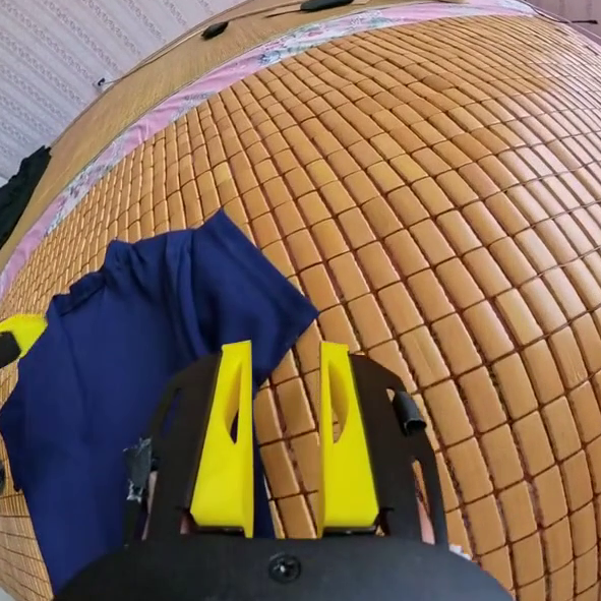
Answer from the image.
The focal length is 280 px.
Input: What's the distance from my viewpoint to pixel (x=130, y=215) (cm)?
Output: 39.5 cm
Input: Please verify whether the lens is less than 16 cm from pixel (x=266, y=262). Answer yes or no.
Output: No
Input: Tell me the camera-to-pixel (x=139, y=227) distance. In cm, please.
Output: 37.3 cm
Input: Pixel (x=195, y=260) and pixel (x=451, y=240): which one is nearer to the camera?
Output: Pixel (x=451, y=240)
